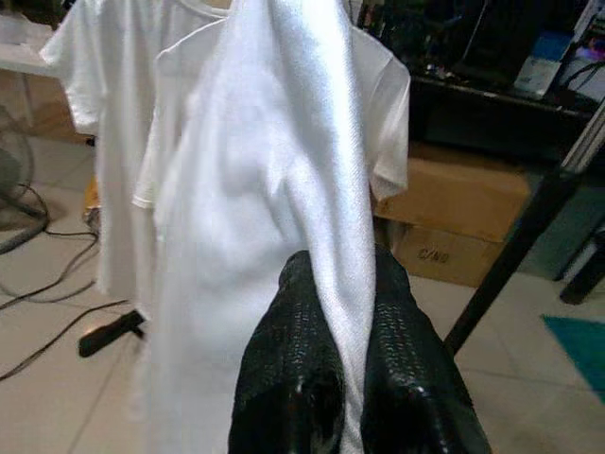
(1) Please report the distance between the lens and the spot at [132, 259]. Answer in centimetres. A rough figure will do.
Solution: Roughly 70 cm.
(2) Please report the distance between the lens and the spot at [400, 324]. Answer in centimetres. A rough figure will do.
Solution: Roughly 6 cm.
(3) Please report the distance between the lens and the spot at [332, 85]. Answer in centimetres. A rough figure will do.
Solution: Roughly 8 cm.
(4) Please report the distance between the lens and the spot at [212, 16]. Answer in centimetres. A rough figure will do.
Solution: Roughly 56 cm.
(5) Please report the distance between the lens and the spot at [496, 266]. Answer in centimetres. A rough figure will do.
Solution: Roughly 45 cm.
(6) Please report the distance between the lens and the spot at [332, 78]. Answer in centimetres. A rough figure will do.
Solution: Roughly 8 cm.
